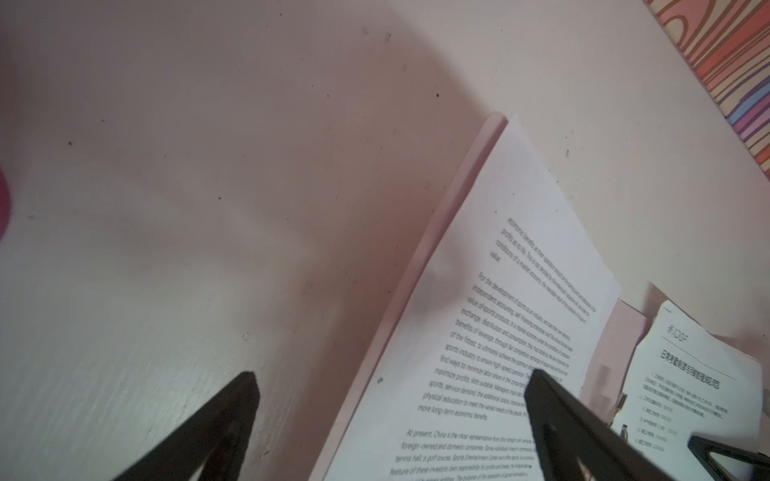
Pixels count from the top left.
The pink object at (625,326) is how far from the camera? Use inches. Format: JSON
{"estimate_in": 10.0}
